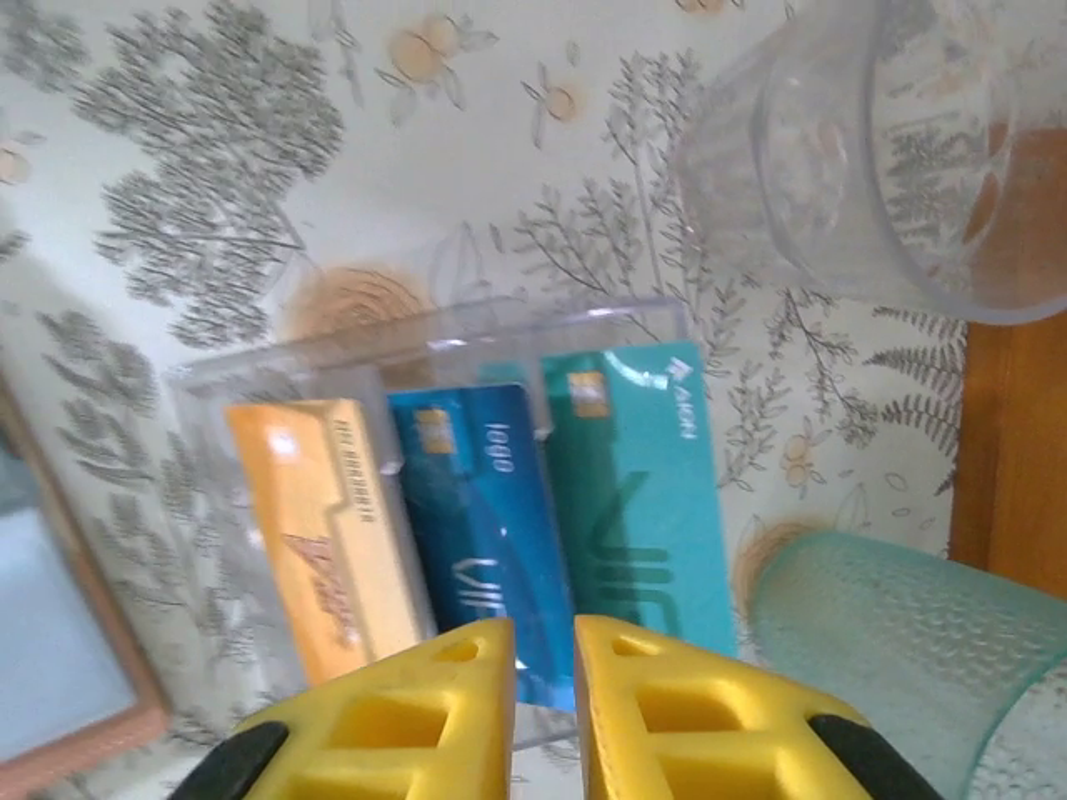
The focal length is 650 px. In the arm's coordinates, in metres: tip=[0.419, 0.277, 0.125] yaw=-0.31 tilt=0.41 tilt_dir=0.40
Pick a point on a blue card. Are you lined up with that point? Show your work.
Blue card: at (475, 519)
Where the gripper would land: (455, 503)
Offset right in the image ≈ 0.004 m
Offset up in the image ≈ -0.004 m
Image right, in the arm's axes = (cos(yaw), sin(yaw)) = (cos(-0.31), sin(-0.31)) = (0.952, -0.305)
Image up, in the arm's axes = (-sin(yaw), cos(yaw)) = (0.305, 0.952)
Move = offset right × image right + offset up × image up = 0.004 × (0.952, -0.305) + (-0.004) × (0.305, 0.952) = (0.003, -0.005) m
Goal = tip + move = (0.419, 0.277) + (0.003, -0.005) = (0.422, 0.272) m
Distance to move = √(0.003² + (-0.005)²) = 0.006 m
Lined up (within 0.02 m)? 0.006 < 0.02, so yes
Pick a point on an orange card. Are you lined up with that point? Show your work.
Orange card: at (325, 534)
Where the gripper would land: (455, 503)
Offset right in the image ≈ -0.030 m
Offset up in the image ≈ -0.008 m
Image right, in the arm's axes = (cos(yaw), sin(yaw)) = (cos(-0.31), sin(-0.31)) = (0.952, -0.305)
Image up, in the arm's axes = (-sin(yaw), cos(yaw)) = (0.305, 0.952)
Move = offset right × image right + offset up × image up = -0.030 × (0.952, -0.305) + (-0.008) × (0.305, 0.952) = (-0.031, 0.002) m
Goal = tip + move = (0.419, 0.277) + (-0.031, 0.002) = (0.388, 0.279) m
Distance to move = √((-0.031)² + 0.002²) = 0.031 m
Lined up (within 0.02 m)? 0.031 ≥ 0.02, so no
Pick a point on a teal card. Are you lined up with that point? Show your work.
Teal card: at (642, 502)
Where the gripper would land: (455, 503)
Offset right in the image ≈ 0.042 m
Offset up in the image ≈ 0.000 m
Image right, in the arm's axes = (cos(yaw), sin(yaw)) = (cos(-0.31), sin(-0.31)) = (0.952, -0.305)
Image up, in the arm's axes = (-sin(yaw), cos(yaw)) = (0.305, 0.952)
Move = offset right × image right + offset up × image up = 0.042 × (0.952, -0.305) + 0.000 × (0.305, 0.952) = (0.040, -0.013) m
Goal = tip + move = (0.419, 0.277) + (0.040, -0.013) = (0.459, 0.264) m
Distance to move = √(0.040² + (-0.013)²) = 0.042 m
Lined up (within 0.02 m)? 0.042 ≥ 0.02, so no
